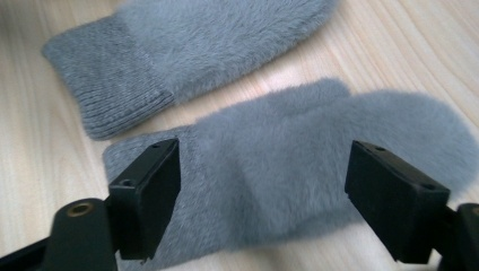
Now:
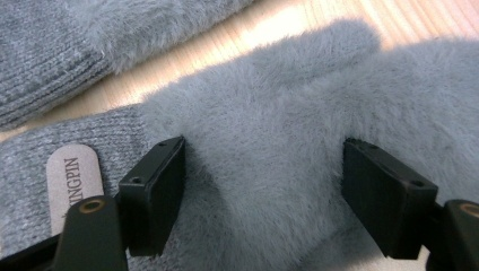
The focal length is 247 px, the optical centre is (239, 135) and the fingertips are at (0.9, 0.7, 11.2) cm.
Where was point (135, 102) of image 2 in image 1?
[189, 123]
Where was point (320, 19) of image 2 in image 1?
[312, 74]
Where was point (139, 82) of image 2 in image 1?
[189, 112]
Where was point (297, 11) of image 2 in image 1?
[297, 69]
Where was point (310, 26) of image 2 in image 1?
[305, 79]
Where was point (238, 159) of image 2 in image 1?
[258, 156]
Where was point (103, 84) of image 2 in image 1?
[164, 112]
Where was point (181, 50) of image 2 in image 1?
[218, 91]
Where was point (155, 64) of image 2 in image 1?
[200, 100]
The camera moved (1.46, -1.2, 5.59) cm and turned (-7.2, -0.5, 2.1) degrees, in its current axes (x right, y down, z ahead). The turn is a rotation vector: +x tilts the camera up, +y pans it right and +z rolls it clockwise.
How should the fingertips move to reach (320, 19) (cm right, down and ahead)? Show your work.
Match in image 1: (312, 74)
Lens distortion: small
Without the rotation = (312, 74) rotated by (7.2, 0.5, -2.1) degrees = (314, 37)
Parallax in y = 37 - 19 = 18 px
Pixels from centre = 37 - 135 = -98 px
Depth = (focal length · move down - pixels from centre · move ahead) / parallax = (247 · (-1.2) - (-98) · 5.59) / 18 = (-296.4 - (-547.82)) / 18 = 251.42 / 18 = 14.0 cm
Right of the camera = (x - centre x) · depth / focal length = (320 - 239) · 14.0 / 247 = 4.6 cm
Down from the camera = (y - centre y) · depth / focal length = (19 - 135) · 14.0 / 247 = -6.6 cm
From the fingertips = (right, down, depth) - fingertips = (4.6, -6.6, 14.0) - (0.9, 0.7, 11.2) = (3.7, -7.3, 2.8) cm
Would closing now pinch that exact spot? no
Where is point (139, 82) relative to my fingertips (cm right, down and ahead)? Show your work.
Match in image 1: (189, 112)
Lens distortion: small
Without the rotation = (189, 112) rotated by (7.2, 0.5, -2.1) degrees = (189, 82)
Parallax in x = 189 - 139 = 50 px
Pixels from centre = 189 - 239 = -50 px
Depth = (focal length · move right - pixels from centre · move ahead) / parallax = (247 · 1.46 - (-50) · 5.59) / 50 = (360.62 - (-279.5)) / 50 = 640.12 / 50 = 12.8 cm
Right of the camera = (x - centre x) · depth / focal length = (139 - 239) · 12.8 / 247 = -5.2 cm
Down from the camera = (y - centre y) · depth / focal length = (82 - 135) · 12.8 / 247 = -2.7 cm
From the fingertips = (right, down, depth) - fingertips = (-5.2, -2.7, 12.8) - (0.9, 0.7, 11.2) = (-6.1, -3.4, 1.6) cm
Would closing now pinch that exact spot? no
